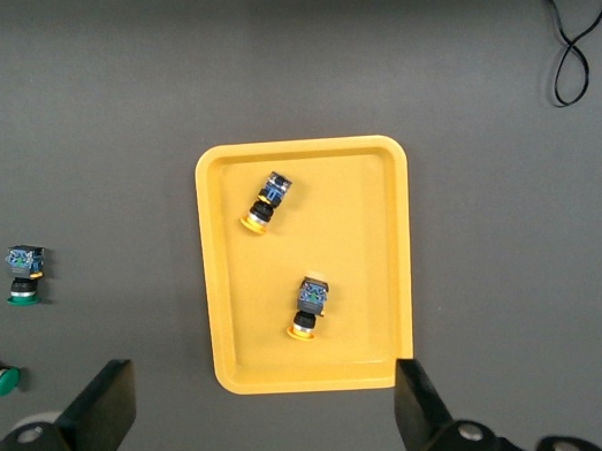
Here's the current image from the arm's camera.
The distance between the lens and the point at (408, 105) is 0.575 m.
Looking through the camera, the point at (239, 369) is about 0.626 m away.
In camera coordinates, the point at (154, 398) has a depth of 0.642 m.
The z-distance from the camera to the point at (172, 83) is 0.571 m.
In camera coordinates, the point at (71, 17) has a depth of 0.558 m.
The image puts the point at (543, 116) at a depth of 0.576 m.
